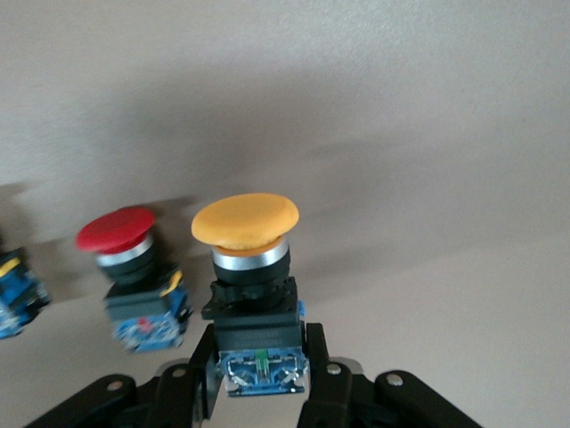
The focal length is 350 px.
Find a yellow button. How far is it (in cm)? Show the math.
Location: (242, 222)
Endpoints: (192, 222), (297, 222)
Size in pixels = 297 - 192 = 105 px
True size ≈ 3.8 cm
Depth = focal length * true size / size in pixels = 350 * 3.8 / 105 = 12.7 cm
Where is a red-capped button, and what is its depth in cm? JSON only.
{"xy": [118, 231], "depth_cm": 17.4}
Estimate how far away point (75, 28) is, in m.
0.16
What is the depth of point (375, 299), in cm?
22.0
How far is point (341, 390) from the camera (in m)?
0.10
